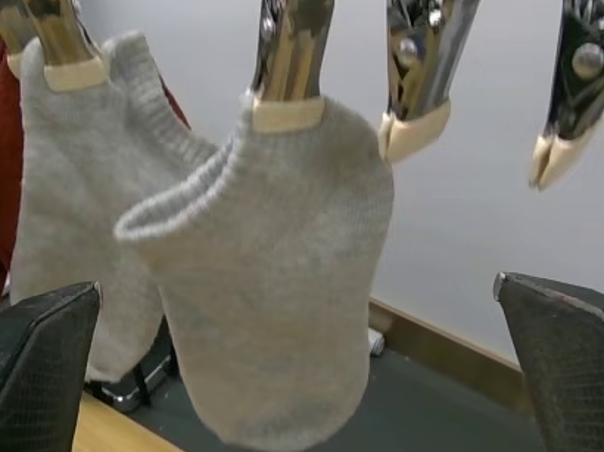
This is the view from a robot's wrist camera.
1. Which one's further back, the surface at (65, 368) or the surface at (78, 209)?
surface at (78, 209)
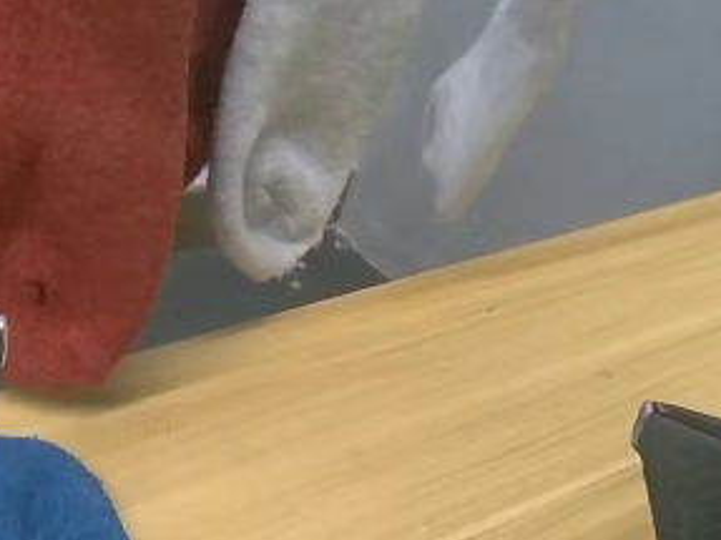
2. Which one's further back, the surface at (433, 337) or the surface at (79, 81)?
surface at (433, 337)
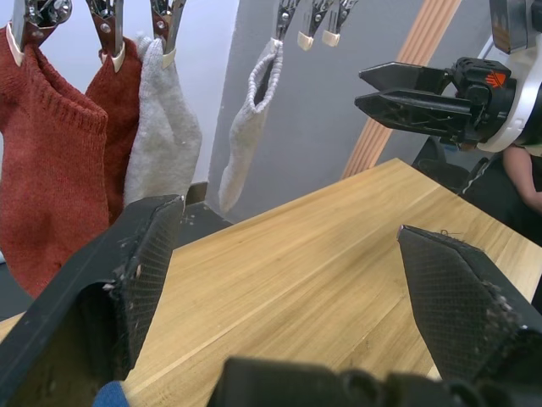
3. Which one's further back, the surface at (107, 107) or the surface at (318, 237)?
surface at (318, 237)
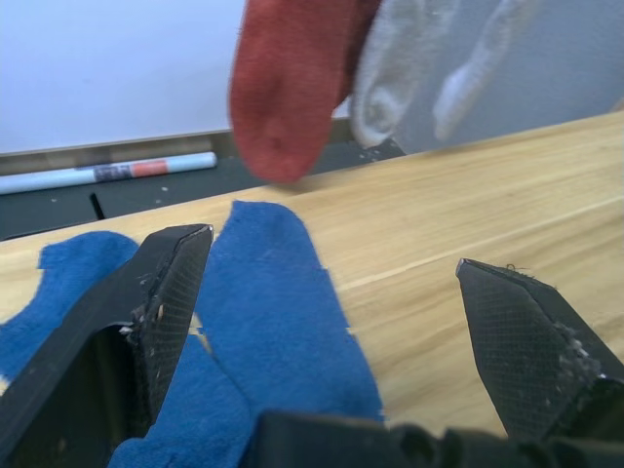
4. Which one's further back, the surface at (602, 135) or the surface at (99, 343)?
surface at (602, 135)
